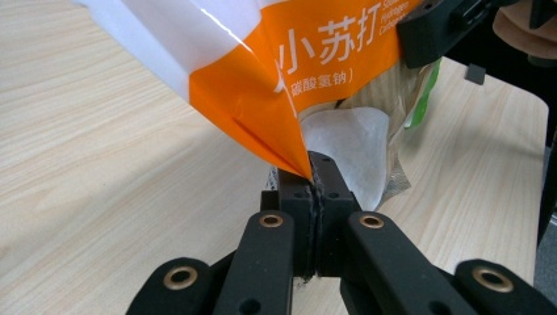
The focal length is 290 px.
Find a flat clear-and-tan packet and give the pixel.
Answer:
(393,112)

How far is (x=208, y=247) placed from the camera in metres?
0.161

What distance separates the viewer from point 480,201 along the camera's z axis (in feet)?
0.694

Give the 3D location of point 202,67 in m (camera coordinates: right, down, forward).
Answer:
(-0.018, -0.021, 0.067)

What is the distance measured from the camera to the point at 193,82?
6.8 centimetres

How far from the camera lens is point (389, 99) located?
128mm

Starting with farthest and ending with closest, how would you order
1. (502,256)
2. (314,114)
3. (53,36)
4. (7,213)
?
(53,36) > (502,256) > (7,213) > (314,114)

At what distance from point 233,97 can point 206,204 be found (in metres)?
0.120

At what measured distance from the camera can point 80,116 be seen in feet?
0.699

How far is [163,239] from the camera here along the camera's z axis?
0.160m

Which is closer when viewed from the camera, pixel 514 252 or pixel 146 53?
pixel 146 53

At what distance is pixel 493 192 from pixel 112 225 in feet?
0.881

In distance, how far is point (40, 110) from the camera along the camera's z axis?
0.693ft

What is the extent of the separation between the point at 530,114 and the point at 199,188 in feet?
1.151

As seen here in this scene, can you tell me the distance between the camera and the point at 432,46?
111 mm

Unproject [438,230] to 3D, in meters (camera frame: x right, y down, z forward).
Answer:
(0.106, 0.049, 0.189)

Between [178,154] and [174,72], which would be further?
[178,154]

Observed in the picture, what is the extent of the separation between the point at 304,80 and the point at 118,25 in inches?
2.56
